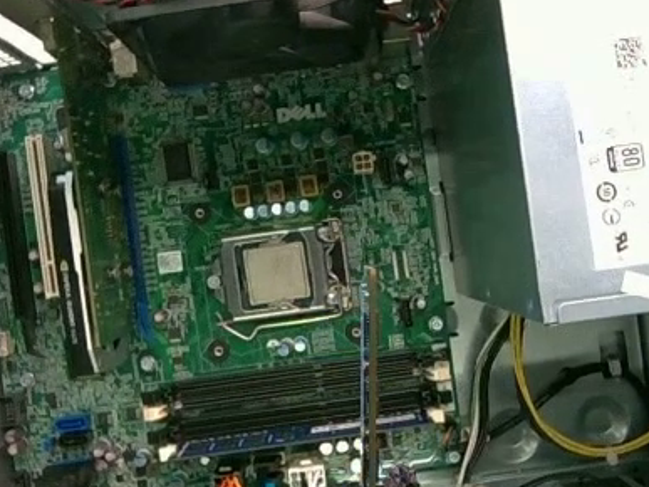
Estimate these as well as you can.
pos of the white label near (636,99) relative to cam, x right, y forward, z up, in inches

(4.0, 8.6, 2.0)

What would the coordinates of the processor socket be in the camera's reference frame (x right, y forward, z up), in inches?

(-0.9, 13.9, -0.5)

